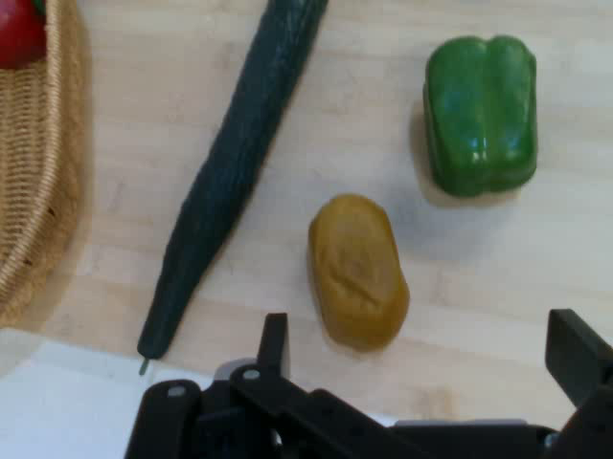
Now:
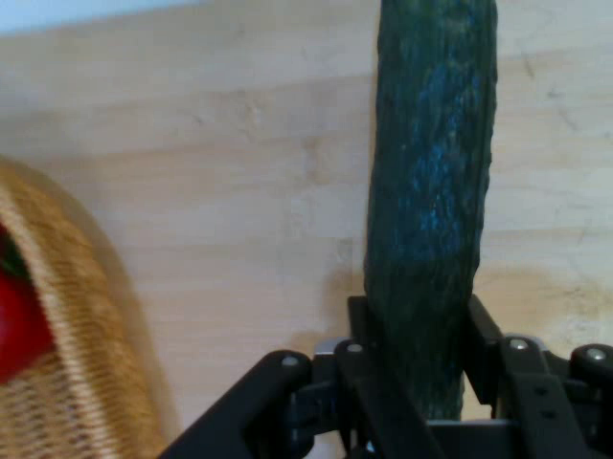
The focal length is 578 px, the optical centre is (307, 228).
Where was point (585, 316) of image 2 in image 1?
[348, 97]
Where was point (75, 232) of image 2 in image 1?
out of view
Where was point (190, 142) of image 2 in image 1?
out of view
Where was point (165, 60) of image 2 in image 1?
out of view
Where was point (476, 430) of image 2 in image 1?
on the gripper
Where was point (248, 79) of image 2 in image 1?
out of view
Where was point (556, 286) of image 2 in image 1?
[337, 80]
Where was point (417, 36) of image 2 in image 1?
out of view
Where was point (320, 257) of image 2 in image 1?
[213, 50]
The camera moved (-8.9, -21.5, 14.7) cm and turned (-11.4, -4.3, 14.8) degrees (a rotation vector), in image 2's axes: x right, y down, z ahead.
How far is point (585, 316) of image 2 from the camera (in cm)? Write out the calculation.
Match in image 1: (348, 97)
Lens distortion: small
With the camera's turn undone = (348, 97) rotated by (11.4, 4.3, -14.8) degrees = (343, -44)
Parallax in y = -44 - 316 = -360 px
Pixels from centre = -44 - 228 = -272 px
Depth = (focal length * move down - pixels from centre * move ahead) / parallax = (578 * (-21.5) - (-272) * 14.7) / (-360) = (-12427 - (-3998.4)) / (-360) = -8428.6 / (-360) = 23.4 cm
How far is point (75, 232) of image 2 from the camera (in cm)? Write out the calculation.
Match in image 1: out of view, so can't triangulate
Depth ≈ 26.7 cm
